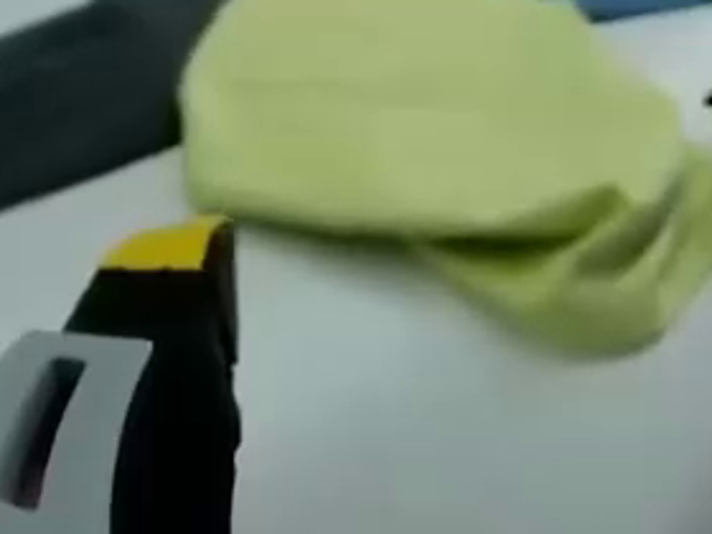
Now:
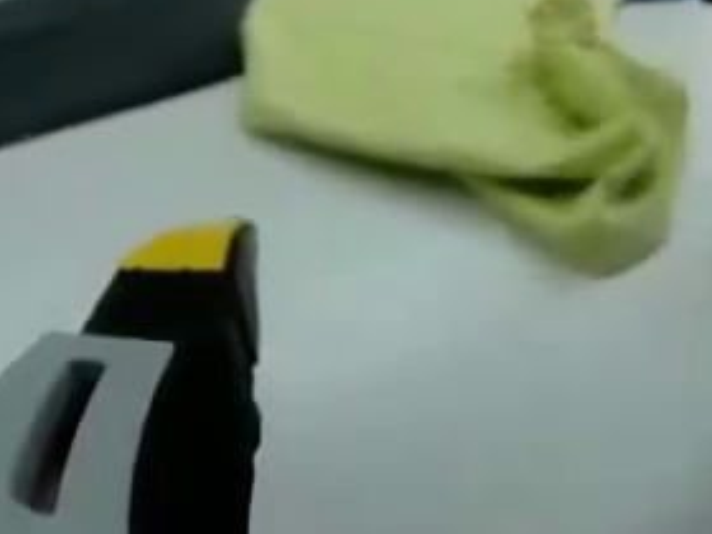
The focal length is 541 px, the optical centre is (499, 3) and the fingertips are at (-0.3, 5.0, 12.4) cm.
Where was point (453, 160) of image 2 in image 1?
[415, 224]
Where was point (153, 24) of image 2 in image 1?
[92, 88]
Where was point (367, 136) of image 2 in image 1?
[319, 203]
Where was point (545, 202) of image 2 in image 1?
[521, 264]
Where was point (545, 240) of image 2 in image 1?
[523, 310]
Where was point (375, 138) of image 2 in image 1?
[328, 205]
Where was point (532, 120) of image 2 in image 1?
[498, 170]
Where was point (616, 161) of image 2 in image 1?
[597, 219]
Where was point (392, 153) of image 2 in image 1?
[348, 222]
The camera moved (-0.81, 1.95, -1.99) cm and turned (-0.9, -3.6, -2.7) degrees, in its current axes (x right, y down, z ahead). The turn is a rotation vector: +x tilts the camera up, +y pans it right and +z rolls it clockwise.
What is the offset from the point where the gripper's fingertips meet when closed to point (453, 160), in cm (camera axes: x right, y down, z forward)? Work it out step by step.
In image 1: (415, 224)
Lens distortion: too large to triangulate
Depth ~ 23.1 cm
Right of the camera ~ -2.0 cm
Down from the camera ~ 6.9 cm
From the fingertips = (right, down, depth) - fingertips = (-2.0, 6.9, 23.1) - (-0.3, 5.0, 12.4) = (-1.7, 1.9, 10.7) cm
Between the fingers? no
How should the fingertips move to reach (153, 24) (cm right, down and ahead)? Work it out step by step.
In image 1: (92, 88)
Lens distortion: too large to triangulate
Depth ~ 25.7 cm
Right of the camera ~ -19.3 cm
Down from the camera ~ 1.2 cm
From the fingertips = (right, down, depth) - fingertips = (-19.3, 1.2, 25.7) - (-0.3, 5.0, 12.4) = (-19.0, -3.8, 13.3) cm
Between the fingers? no
